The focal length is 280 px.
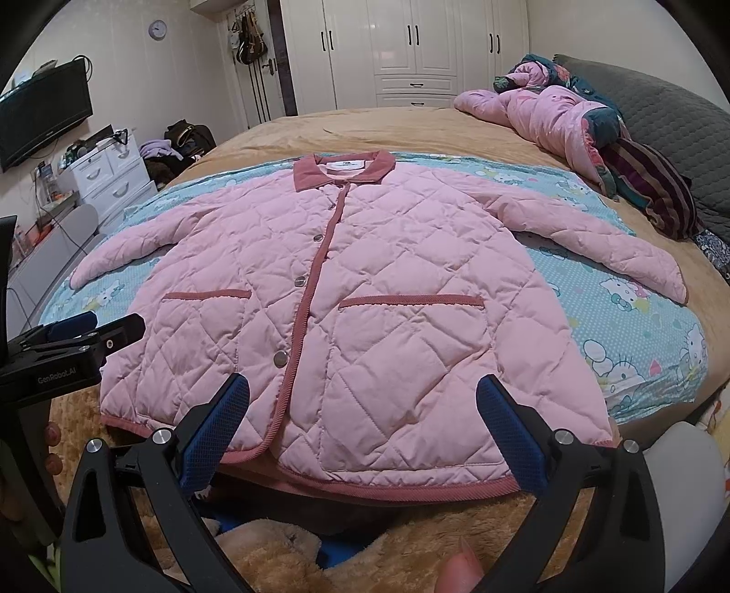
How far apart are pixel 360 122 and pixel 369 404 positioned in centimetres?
133.7

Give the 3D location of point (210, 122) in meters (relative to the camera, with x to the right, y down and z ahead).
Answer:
(-1.694, -1.959, 2.301)

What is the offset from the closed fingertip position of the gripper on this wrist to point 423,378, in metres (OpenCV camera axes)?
(0.047, 0.026, 0.085)

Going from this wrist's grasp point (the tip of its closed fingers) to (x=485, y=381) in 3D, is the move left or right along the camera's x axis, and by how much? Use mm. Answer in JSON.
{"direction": "right", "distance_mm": 48}

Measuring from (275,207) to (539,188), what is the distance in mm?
594

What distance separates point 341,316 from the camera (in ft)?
0.878

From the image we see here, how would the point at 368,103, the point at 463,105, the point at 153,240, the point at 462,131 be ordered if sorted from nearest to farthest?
the point at 153,240 → the point at 462,131 → the point at 463,105 → the point at 368,103

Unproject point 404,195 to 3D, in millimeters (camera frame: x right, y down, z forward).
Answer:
(72, -183, 462)

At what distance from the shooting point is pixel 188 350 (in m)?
0.254

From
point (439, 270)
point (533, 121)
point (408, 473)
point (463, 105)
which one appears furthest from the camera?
point (463, 105)

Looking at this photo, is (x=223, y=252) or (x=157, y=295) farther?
(x=223, y=252)

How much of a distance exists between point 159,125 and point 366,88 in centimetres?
194.6

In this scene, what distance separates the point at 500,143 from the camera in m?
0.838

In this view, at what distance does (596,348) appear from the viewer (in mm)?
232

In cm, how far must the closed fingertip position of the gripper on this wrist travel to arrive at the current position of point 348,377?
9.8

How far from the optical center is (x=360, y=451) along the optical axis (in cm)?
19.2

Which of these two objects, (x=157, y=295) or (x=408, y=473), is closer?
(x=408, y=473)

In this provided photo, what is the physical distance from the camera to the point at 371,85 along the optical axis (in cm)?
210.9

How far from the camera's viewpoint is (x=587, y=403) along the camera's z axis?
0.138 metres

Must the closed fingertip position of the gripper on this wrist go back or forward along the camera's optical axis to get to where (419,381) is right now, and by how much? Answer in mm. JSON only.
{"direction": "forward", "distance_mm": 83}

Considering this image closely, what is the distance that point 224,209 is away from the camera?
1.594ft

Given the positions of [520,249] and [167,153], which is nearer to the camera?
[520,249]

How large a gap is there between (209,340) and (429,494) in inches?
9.81

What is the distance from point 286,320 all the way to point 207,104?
3310mm

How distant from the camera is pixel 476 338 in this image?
9.13 inches

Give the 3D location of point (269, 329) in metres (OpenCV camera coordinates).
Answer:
(-0.093, 0.029, 0.268)

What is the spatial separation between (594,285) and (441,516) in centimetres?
36.0
